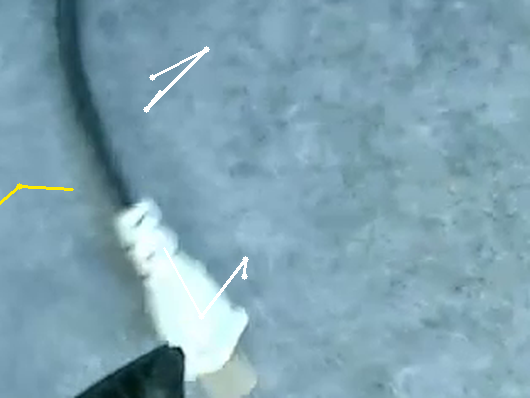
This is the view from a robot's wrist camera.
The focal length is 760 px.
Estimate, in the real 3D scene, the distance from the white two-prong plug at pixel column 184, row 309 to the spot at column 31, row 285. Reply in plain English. The distance from the white two-prong plug at pixel column 184, row 309 to the spot at column 31, row 285 is 3.7 centimetres.
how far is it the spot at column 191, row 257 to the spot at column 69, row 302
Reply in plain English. Going straight from the spot at column 191, row 257 to the spot at column 69, row 302 covers 3.0 centimetres.
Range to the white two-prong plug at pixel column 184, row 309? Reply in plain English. The white two-prong plug at pixel column 184, row 309 appears at a camera distance of 16.7 centimetres.
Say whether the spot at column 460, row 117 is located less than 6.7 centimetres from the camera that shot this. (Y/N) N
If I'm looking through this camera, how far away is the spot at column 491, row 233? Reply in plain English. The distance between the lens and the spot at column 491, row 233 is 17.5 centimetres.
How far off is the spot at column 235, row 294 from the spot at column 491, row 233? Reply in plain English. A string stretched from the spot at column 491, row 233 to the spot at column 235, row 294 would measure 6.0 centimetres.
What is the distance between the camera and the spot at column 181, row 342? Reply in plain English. Seen from the camera, the spot at column 181, row 342 lies at a depth of 16.9 centimetres.
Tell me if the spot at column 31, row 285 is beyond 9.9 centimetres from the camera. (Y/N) Y
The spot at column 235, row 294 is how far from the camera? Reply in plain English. From the viewpoint of this photo, the spot at column 235, row 294 is 17.7 centimetres away.
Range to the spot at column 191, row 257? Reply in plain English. Seen from the camera, the spot at column 191, row 257 lies at a depth of 17.3 centimetres.
